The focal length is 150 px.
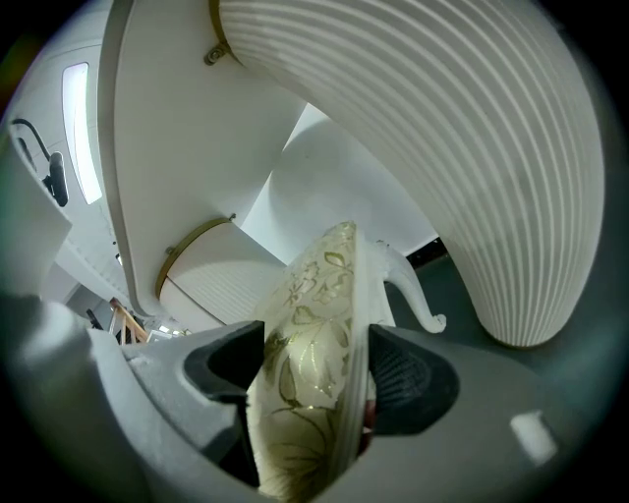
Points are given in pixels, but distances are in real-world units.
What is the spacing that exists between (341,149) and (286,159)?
19.1 cm

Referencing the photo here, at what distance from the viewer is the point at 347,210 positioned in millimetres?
498

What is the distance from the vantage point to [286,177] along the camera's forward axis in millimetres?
497

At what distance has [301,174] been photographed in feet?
1.563

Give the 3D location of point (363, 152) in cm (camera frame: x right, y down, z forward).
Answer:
(13.9, -28.6, 38.0)

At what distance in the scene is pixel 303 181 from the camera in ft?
1.602

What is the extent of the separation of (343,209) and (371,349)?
0.474 meters

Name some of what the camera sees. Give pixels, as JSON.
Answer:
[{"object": "curled white stool leg", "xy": [418, 294]}, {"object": "cushion", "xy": [315, 294]}]

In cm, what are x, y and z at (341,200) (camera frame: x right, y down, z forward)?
(8.7, -16.8, 48.6)

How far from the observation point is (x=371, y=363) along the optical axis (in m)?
0.072

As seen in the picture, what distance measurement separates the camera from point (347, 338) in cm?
7.3

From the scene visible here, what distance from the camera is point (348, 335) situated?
0.243ft

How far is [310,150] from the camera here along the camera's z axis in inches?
16.73

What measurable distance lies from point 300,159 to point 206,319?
1.771ft
